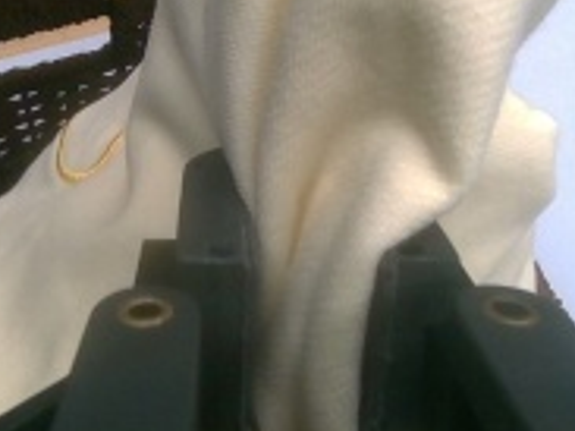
nearest to cam (point (x=567, y=152)|point (x=488, y=39)) - point (x=488, y=39)
straight-line distance point (x=149, y=108) to the cloth at (x=366, y=83) - 7 centimeters
point (x=532, y=372) z-depth - 7 centimeters
nearer to lens (the cloth at (x=366, y=83) / point (x=149, y=108)) - the cloth at (x=366, y=83)
point (x=400, y=48) camera distance - 8 centimeters
camera range to point (x=372, y=363) - 9 centimeters
lens-to-point (x=422, y=73) distance - 8 centimeters
